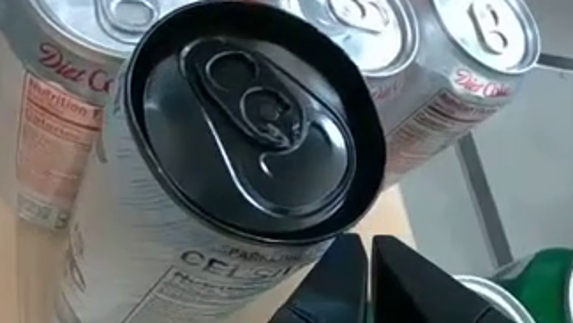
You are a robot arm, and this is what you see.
which is deeper the spot at (498, 32) or the black-topped silver can at pixel (258, 119)
a: the black-topped silver can at pixel (258, 119) b: the spot at (498, 32)
b
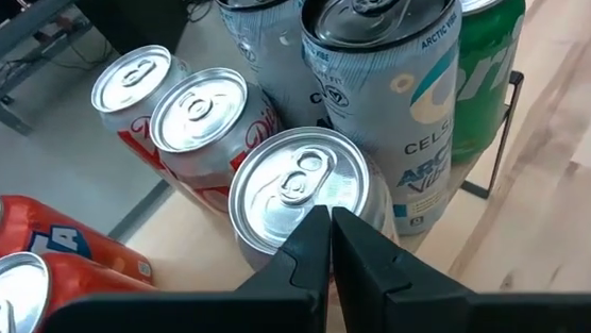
which is deeper the silver can at pixel (301, 187) or the spot at (575, 96)
a: the spot at (575, 96) b: the silver can at pixel (301, 187)
a
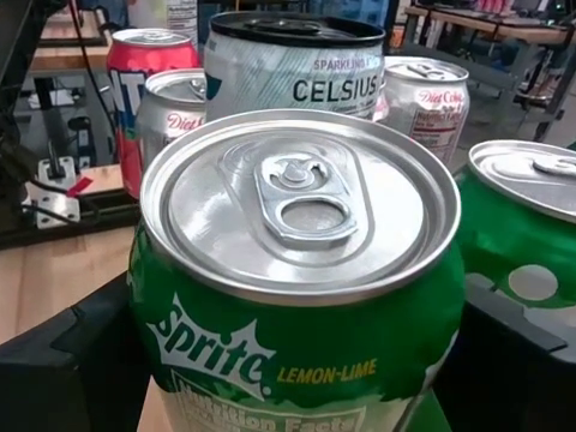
which is deeper the spot at (564, 71) or the spot at (396, 280)
a: the spot at (564, 71) b: the spot at (396, 280)
a
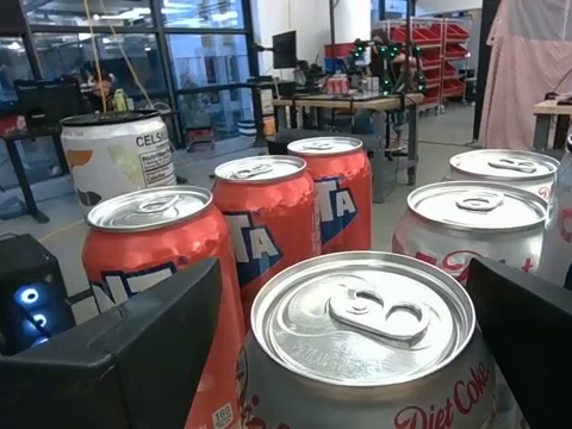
which is deeper the spot at (234, 117) or the Diet Coke can at pixel (364, 322)
a: the Diet Coke can at pixel (364, 322) b: the spot at (234, 117)
b
